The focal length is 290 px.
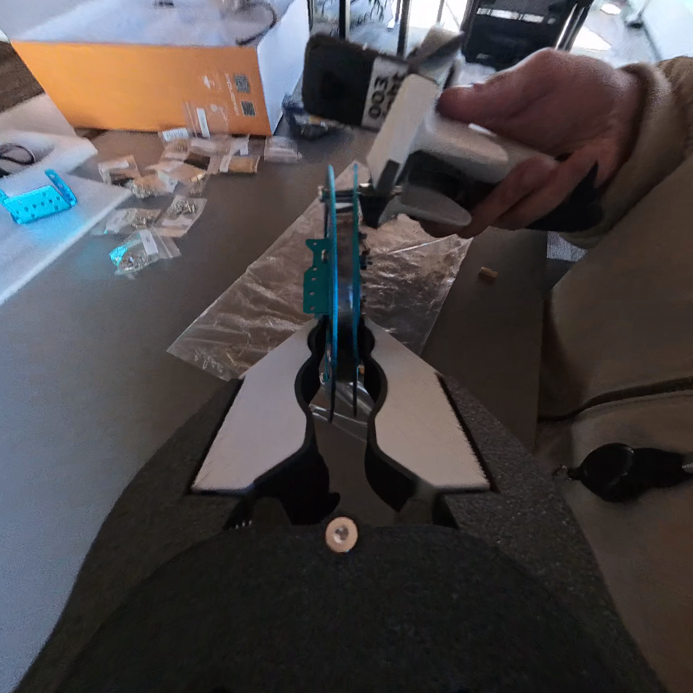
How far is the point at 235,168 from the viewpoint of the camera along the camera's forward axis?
350 mm

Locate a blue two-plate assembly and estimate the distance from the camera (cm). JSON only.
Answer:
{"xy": [343, 262], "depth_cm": 12.5}

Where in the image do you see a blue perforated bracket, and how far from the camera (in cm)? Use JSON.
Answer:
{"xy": [317, 277], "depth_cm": 13.7}

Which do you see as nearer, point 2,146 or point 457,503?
point 457,503

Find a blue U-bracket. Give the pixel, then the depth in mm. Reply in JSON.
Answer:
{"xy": [37, 202], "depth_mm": 285}

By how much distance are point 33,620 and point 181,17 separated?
713 millimetres

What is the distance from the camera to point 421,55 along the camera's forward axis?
133 millimetres

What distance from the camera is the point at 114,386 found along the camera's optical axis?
21.2 cm

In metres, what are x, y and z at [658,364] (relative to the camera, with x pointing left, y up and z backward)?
(-0.177, -0.010, -0.164)

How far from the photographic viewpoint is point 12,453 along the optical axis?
18.8 centimetres

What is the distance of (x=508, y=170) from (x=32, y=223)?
0.431 meters

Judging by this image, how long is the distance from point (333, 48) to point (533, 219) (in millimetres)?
173

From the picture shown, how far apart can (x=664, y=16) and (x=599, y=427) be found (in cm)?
503.5

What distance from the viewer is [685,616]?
108mm

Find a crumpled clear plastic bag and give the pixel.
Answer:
[270,300]

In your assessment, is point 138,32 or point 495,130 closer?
point 495,130

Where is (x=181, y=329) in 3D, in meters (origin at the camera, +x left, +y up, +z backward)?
(0.135, 0.014, -0.237)

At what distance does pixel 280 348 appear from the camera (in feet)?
0.352

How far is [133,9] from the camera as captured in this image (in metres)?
0.469

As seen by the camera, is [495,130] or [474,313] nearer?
[495,130]

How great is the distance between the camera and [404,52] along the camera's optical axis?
2015 mm
